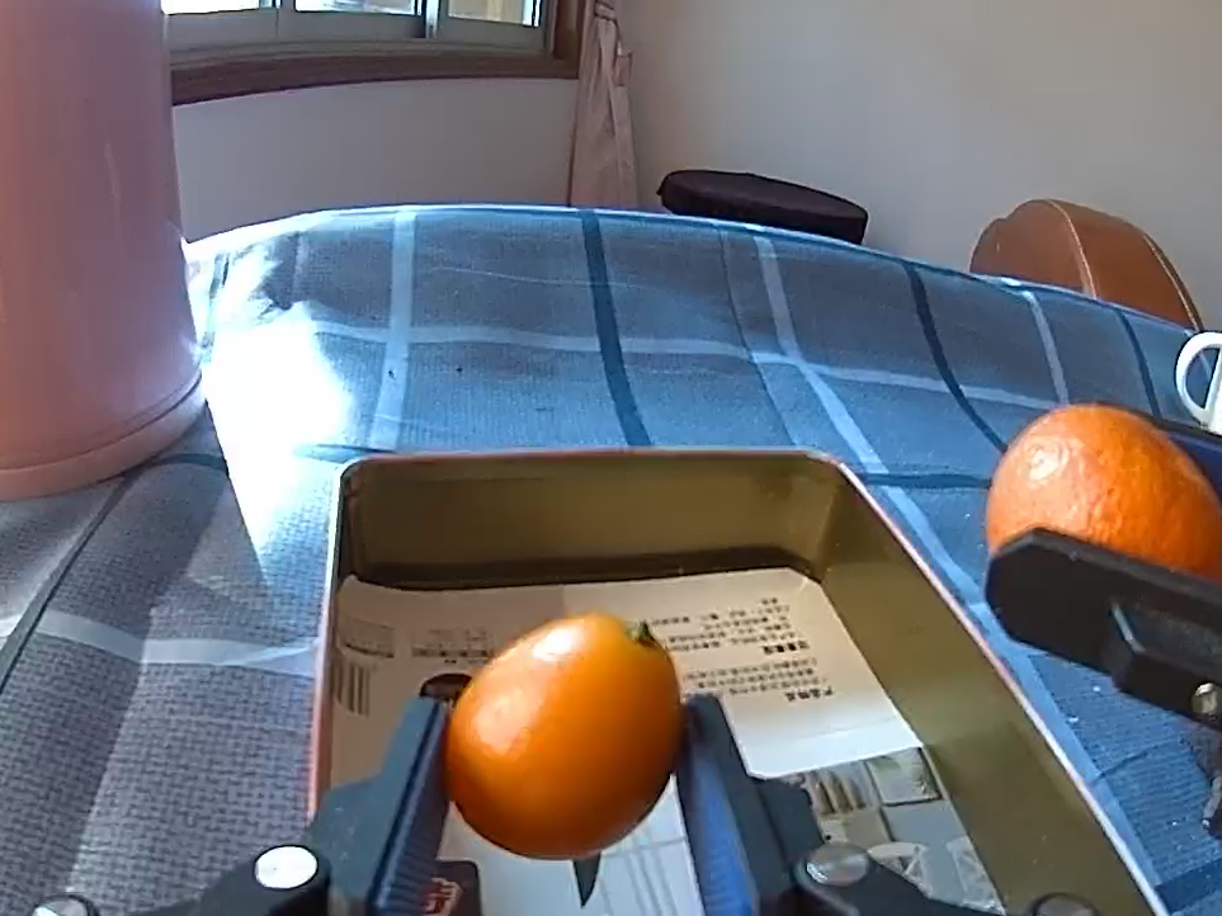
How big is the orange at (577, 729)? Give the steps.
True size ~ 3.8 cm
Edge pixels: (468, 822), (667, 654)
Size in pixels = sqrt((667 - 468)**2 + (822 - 654)**2) = 260 px
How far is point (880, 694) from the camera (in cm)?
20.8
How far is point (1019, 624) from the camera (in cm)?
10.0
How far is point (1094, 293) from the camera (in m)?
1.122
